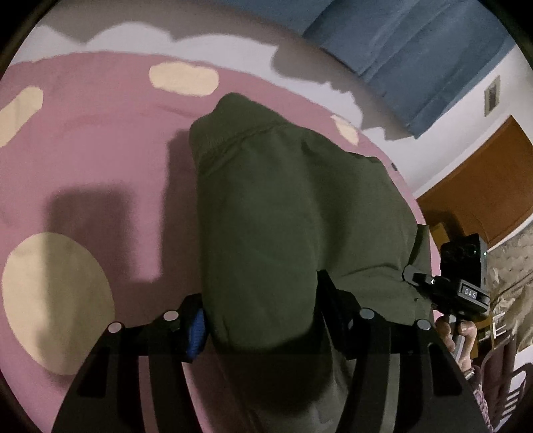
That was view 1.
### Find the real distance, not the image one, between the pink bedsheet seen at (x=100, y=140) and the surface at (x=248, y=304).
Around 17.6 centimetres, point to point.

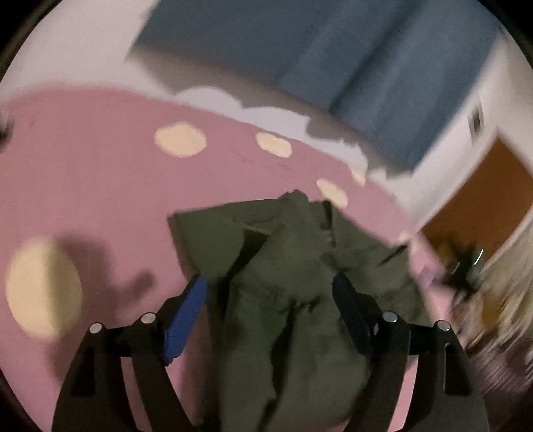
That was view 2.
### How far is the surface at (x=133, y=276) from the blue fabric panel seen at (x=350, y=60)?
Roughly 85.1 centimetres in a straight line.

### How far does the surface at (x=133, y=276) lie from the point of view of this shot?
That's 16.9 centimetres.

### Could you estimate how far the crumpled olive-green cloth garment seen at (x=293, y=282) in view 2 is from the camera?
24.8 centimetres from the camera.

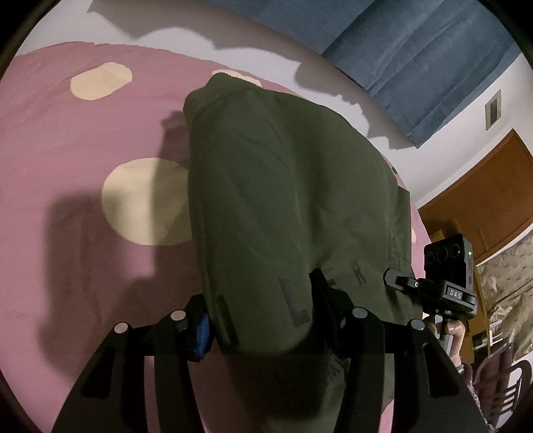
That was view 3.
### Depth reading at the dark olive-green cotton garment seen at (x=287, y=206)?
Depth: 10.2 centimetres.

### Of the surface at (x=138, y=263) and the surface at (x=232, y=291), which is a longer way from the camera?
The surface at (x=138, y=263) is the more distant one.

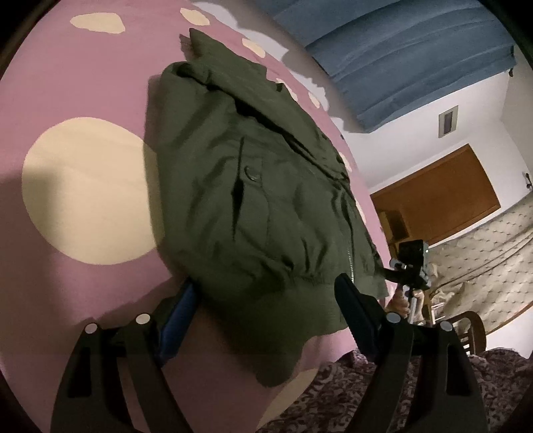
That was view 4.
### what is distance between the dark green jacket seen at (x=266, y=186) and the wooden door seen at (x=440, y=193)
About 237.7 centimetres.

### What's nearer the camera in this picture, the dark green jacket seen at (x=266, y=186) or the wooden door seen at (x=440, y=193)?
the dark green jacket

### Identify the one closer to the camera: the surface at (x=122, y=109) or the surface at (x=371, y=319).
The surface at (x=371, y=319), it seems.

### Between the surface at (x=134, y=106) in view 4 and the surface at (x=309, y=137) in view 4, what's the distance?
My estimate is 31.7 centimetres.

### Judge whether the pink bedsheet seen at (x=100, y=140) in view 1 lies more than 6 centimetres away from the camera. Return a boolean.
True

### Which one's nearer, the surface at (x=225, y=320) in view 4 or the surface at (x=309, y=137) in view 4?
Should be the surface at (x=225, y=320) in view 4.

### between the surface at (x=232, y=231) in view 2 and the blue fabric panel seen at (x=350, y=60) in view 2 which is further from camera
The blue fabric panel seen at (x=350, y=60) in view 2 is the farther one.

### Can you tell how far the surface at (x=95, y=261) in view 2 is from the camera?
I'd say 15.3 centimetres.

